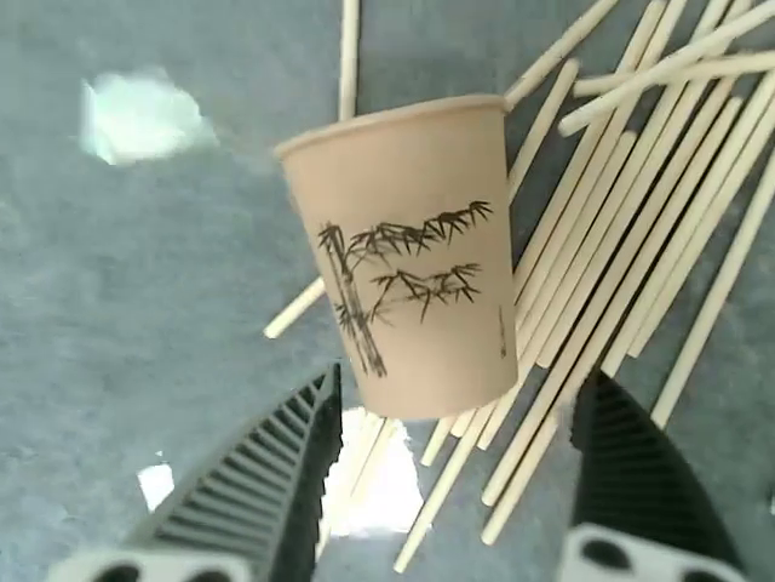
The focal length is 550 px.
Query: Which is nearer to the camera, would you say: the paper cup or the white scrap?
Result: the paper cup
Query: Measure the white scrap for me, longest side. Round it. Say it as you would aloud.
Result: four centimetres
